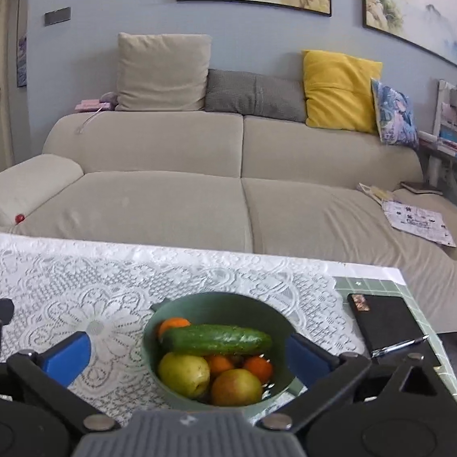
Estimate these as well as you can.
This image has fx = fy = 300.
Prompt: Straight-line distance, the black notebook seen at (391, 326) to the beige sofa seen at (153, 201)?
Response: That's roughly 0.759 m.

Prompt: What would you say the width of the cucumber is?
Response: Something like 0.038 m.

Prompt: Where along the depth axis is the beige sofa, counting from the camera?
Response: It's 0.950 m away.

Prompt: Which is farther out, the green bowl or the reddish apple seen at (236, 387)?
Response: That's the green bowl.

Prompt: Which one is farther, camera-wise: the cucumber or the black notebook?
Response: The black notebook is more distant.

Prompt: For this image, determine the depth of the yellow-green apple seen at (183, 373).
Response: 0.341 m, roughly.

